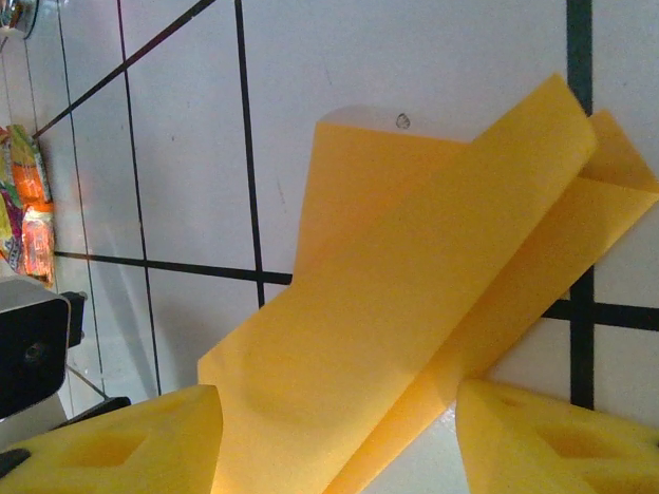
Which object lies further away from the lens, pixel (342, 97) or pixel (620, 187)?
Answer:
pixel (342, 97)
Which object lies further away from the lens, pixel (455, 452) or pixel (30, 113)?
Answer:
pixel (30, 113)
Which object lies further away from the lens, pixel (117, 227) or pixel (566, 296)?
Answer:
pixel (117, 227)
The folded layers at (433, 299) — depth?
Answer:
8.7 centimeters
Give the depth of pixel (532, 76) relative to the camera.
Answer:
7.8 centimeters
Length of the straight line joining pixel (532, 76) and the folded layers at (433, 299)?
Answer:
4.7 centimeters
